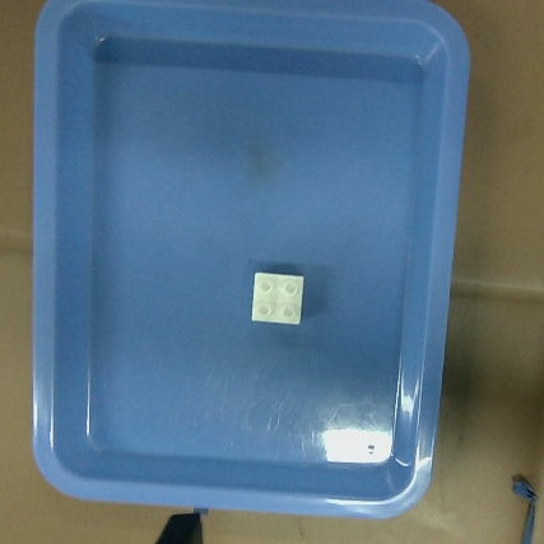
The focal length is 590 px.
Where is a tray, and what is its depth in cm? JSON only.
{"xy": [51, 319], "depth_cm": 38.5}
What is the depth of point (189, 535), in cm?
13.3
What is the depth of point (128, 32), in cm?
39.3
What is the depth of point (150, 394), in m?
0.426
